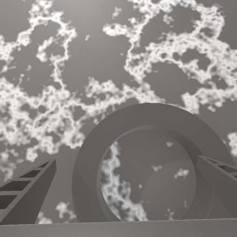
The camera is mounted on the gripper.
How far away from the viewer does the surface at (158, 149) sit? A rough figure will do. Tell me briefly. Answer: It's roughly 0.14 m from the lens.
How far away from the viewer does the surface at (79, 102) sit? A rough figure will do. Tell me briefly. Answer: It's roughly 0.14 m from the lens.
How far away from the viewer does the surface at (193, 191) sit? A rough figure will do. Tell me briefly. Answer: It's roughly 0.13 m from the lens.
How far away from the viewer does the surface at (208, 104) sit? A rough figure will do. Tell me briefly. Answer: It's roughly 0.14 m from the lens.
